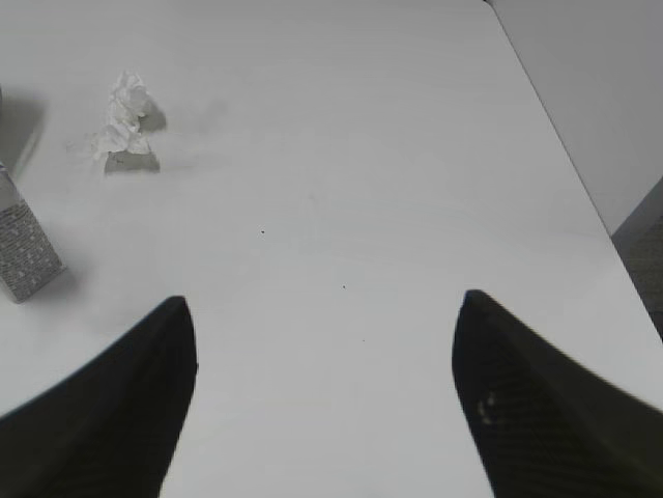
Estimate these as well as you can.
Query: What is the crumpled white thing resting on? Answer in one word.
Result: Table
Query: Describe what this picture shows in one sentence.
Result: Two dark, blurry gripper fingers reach over a mostly bare white surface, with a crumpled white thing at the upper left and a grey, speckled block-like object at the left edge.
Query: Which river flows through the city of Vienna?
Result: The Danube
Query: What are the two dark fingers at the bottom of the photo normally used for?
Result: They are used to grasp and pick things up.
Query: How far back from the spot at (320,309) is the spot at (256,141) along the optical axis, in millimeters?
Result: 104 mm
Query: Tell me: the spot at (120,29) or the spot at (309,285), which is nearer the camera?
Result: The spot at (309,285)
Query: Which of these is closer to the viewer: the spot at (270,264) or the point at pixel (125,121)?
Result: The spot at (270,264)
